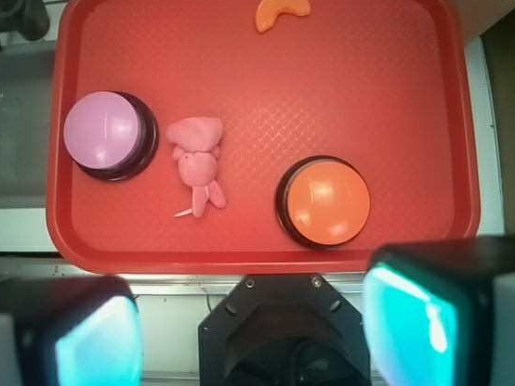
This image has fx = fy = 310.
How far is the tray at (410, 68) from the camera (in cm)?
31.1
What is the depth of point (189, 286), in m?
0.29
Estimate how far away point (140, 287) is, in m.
0.29
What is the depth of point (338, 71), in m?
0.31
